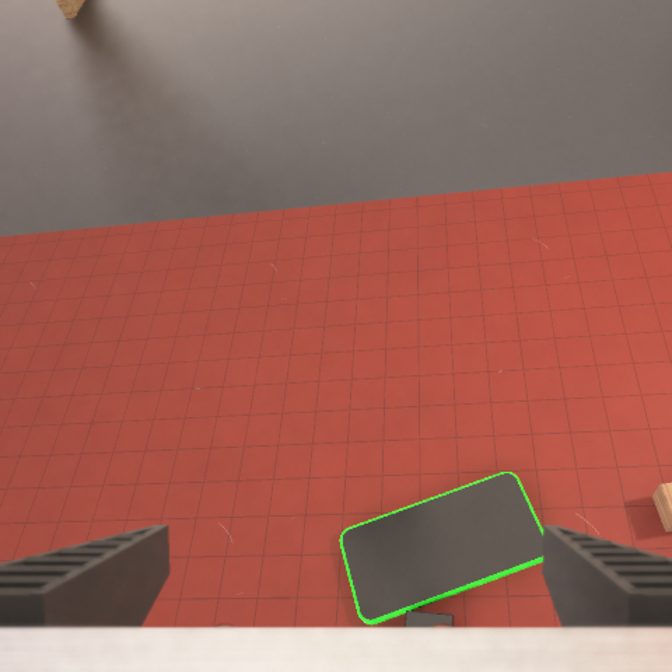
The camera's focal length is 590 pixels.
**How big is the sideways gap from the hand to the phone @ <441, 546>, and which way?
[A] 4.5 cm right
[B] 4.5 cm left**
A

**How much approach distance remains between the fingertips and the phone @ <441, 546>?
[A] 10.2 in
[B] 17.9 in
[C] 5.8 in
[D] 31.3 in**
A

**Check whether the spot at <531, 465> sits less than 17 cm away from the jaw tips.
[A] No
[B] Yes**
A

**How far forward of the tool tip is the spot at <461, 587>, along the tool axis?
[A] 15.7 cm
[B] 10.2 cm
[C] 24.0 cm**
C

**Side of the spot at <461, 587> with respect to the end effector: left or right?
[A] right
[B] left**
A

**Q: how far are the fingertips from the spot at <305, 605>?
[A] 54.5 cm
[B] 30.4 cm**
B

